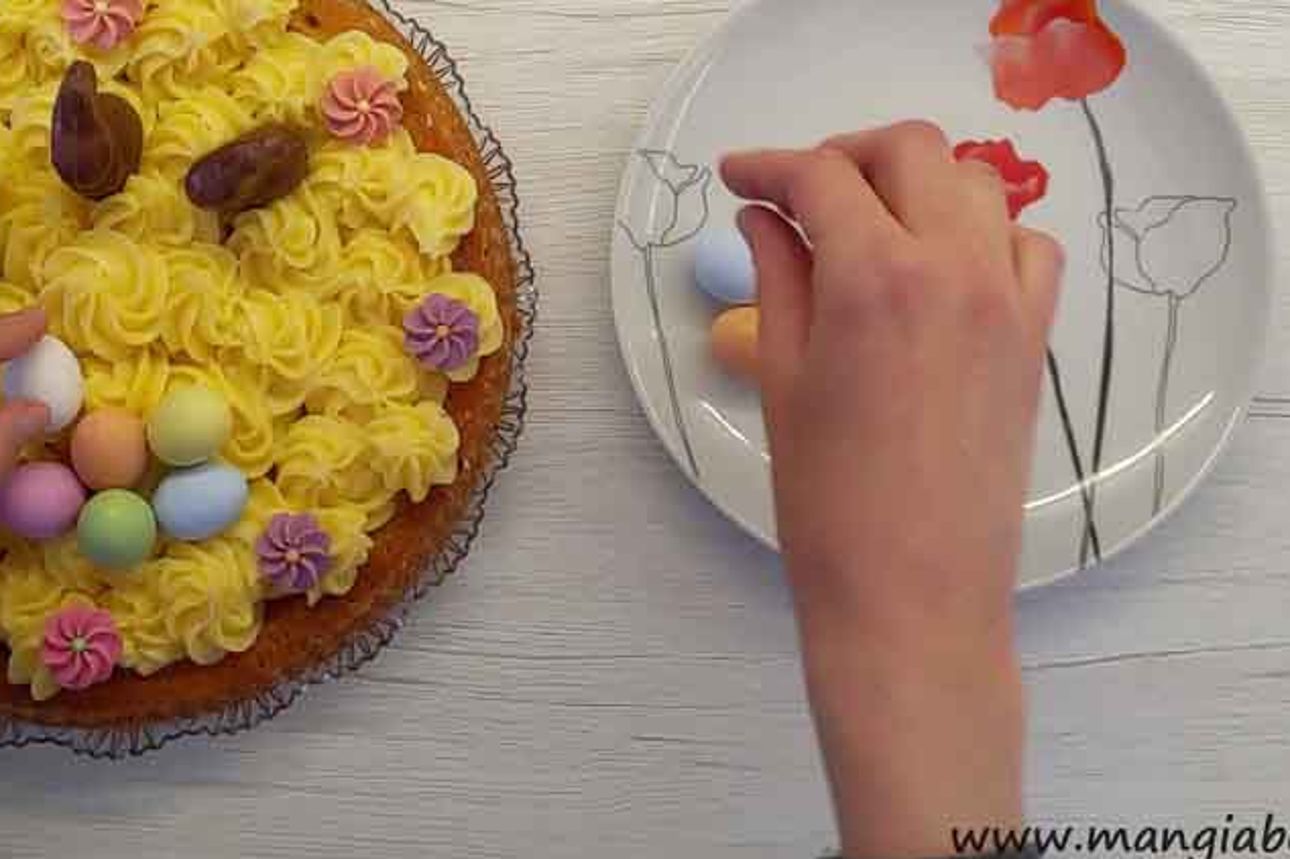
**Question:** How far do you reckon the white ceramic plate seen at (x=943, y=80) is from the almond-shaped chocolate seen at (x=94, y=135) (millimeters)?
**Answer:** 277 mm

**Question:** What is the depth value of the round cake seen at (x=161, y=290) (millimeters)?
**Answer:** 616 mm

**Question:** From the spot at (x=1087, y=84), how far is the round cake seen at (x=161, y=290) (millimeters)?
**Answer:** 303 mm

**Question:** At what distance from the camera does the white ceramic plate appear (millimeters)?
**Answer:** 678 mm

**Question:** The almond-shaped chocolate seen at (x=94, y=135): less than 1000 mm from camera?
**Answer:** yep

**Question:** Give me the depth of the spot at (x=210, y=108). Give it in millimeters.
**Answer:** 625 mm

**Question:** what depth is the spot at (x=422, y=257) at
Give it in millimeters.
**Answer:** 634 mm

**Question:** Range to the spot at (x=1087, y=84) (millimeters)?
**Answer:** 672 mm

